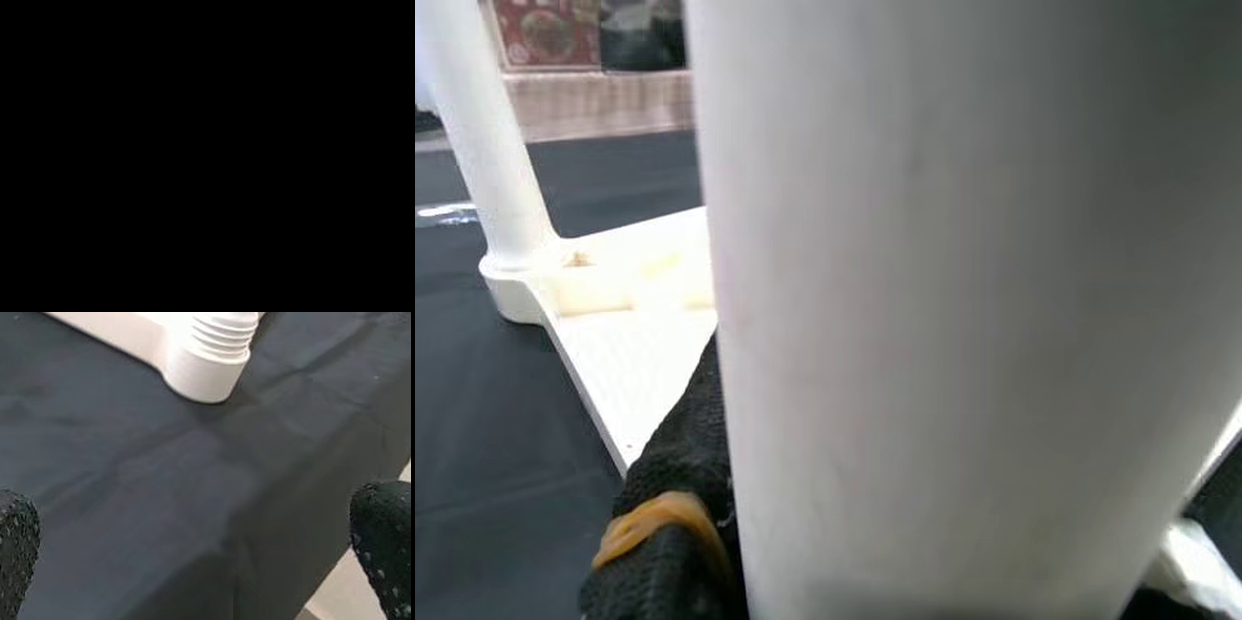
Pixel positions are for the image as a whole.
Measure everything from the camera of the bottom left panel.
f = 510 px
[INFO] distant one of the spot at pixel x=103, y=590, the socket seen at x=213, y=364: socket seen at x=213, y=364
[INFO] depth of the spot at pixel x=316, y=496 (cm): 31
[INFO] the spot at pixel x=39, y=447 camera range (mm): 253
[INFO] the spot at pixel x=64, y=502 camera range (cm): 23
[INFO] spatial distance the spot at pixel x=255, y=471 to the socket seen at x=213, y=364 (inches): 3
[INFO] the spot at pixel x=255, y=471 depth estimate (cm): 30
